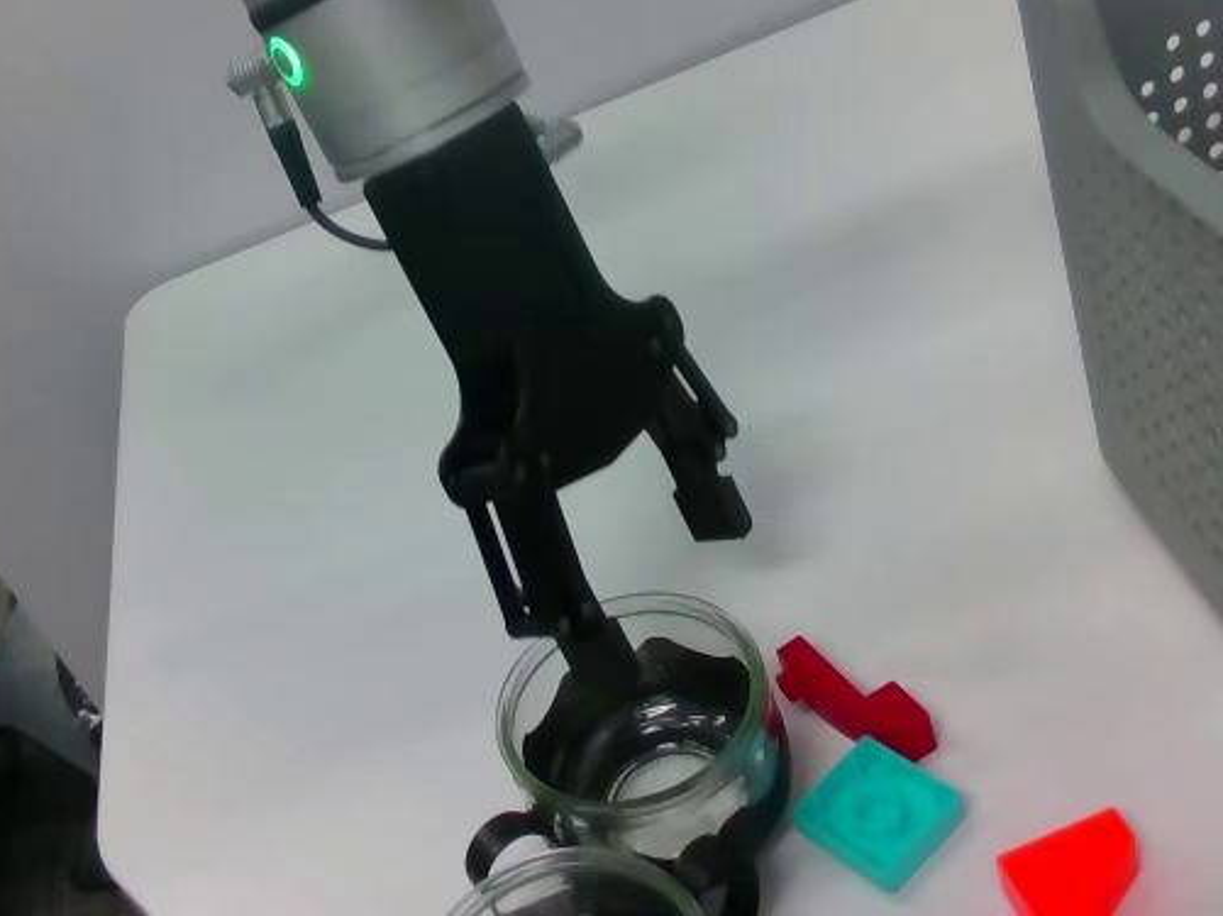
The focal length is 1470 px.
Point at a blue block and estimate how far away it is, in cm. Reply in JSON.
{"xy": [877, 812], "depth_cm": 38.7}
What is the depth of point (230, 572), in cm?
58.4
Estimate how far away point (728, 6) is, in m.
0.790
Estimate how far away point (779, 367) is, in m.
0.567
